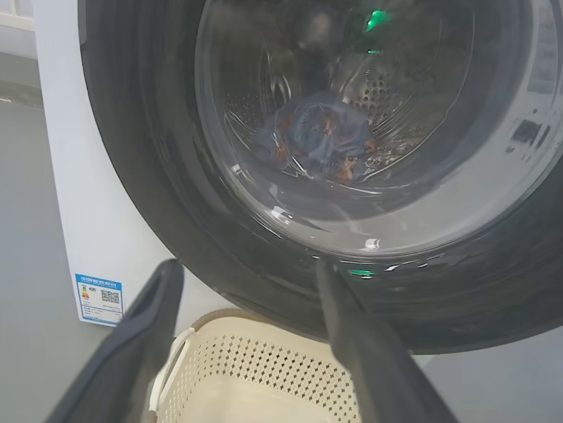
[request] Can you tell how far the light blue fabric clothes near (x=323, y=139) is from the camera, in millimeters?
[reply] The camera is 442 mm from the light blue fabric clothes near (x=323, y=139).
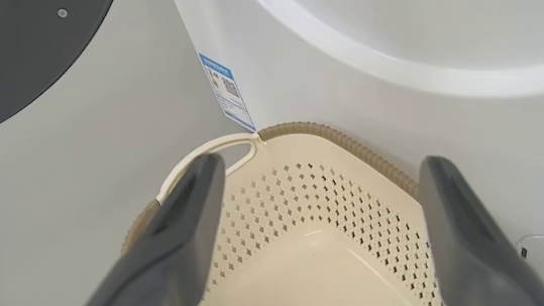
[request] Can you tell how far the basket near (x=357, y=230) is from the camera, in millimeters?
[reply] The camera is 509 mm from the basket near (x=357, y=230).
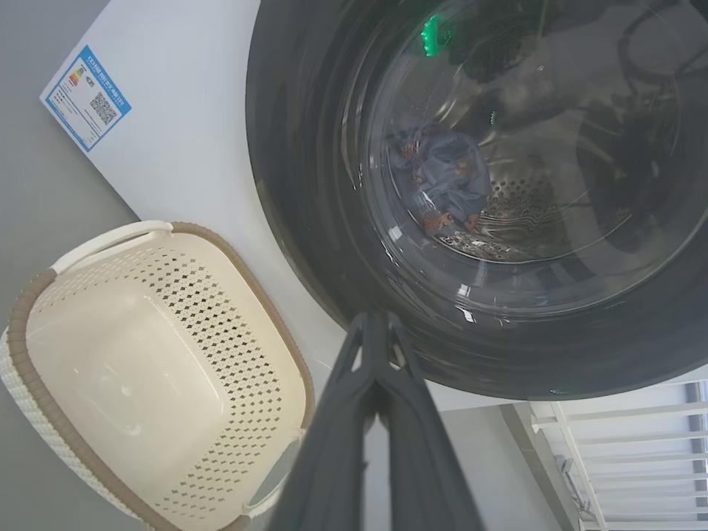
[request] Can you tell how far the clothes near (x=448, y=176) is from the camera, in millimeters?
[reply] The camera is 391 mm from the clothes near (x=448, y=176).
